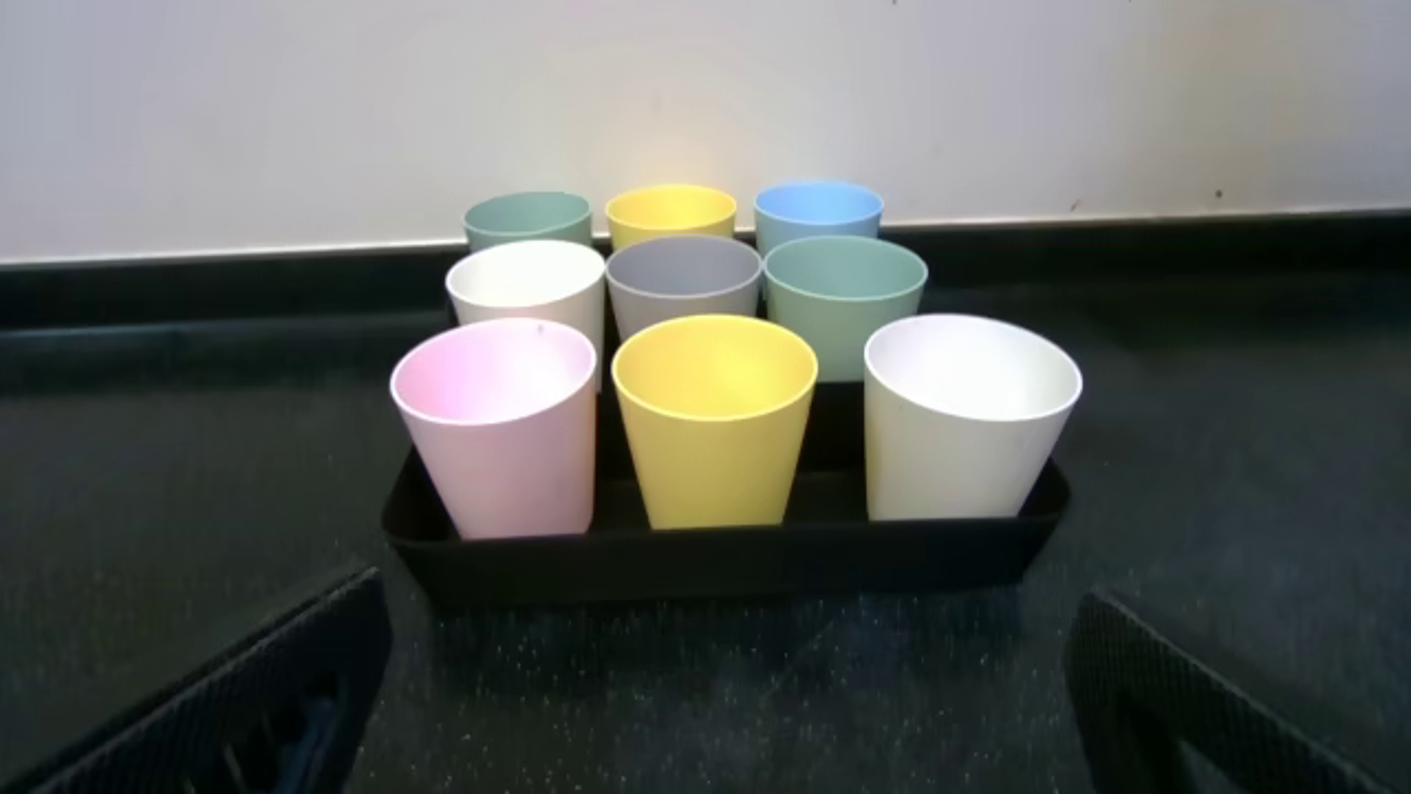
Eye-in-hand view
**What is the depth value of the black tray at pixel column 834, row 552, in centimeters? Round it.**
It's roughly 27 cm from the lens.

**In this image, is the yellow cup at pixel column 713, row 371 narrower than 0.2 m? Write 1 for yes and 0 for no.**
1

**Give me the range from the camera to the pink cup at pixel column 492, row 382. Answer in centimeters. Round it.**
Its depth is about 30 cm.

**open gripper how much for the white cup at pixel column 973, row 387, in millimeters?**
I'd estimate 68 mm.

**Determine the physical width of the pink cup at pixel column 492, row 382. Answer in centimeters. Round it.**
Roughly 6 cm.

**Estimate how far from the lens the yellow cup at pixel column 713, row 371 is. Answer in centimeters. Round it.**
About 30 cm from the camera.

